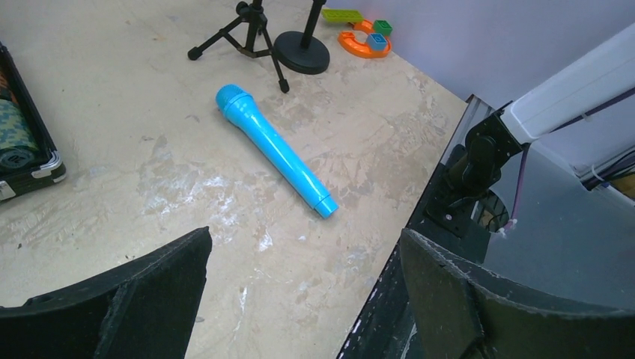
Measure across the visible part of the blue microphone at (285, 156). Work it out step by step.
Actual size ≈ 23.0 cm
Opposite edges: (221, 88), (335, 209)
Apparent size = √((335 − 221)² + (209 − 88)²) = 166 px
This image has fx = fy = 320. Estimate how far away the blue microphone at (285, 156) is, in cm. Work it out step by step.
Distance from the camera = focal length × actual size ÷ apparent size = 320 × 23.0 ÷ 166 = 44.3 cm
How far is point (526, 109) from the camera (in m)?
0.396
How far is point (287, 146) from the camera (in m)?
0.437
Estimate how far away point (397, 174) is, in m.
0.526
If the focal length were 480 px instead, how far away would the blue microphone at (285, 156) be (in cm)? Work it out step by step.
Distance from the camera = focal length × actual size ÷ apparent size = 480 × 23.0 ÷ 166 = 66.5 cm
